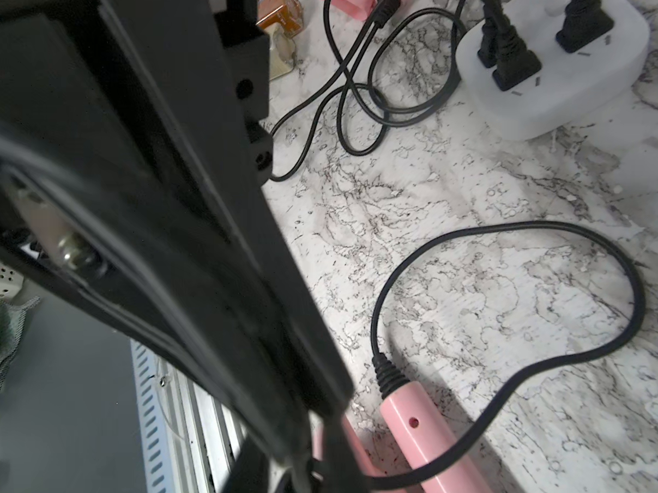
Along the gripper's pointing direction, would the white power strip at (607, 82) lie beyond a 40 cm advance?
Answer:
no
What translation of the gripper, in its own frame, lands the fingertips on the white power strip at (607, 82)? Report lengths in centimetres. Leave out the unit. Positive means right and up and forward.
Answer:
[19.9, 6.2, 19.0]
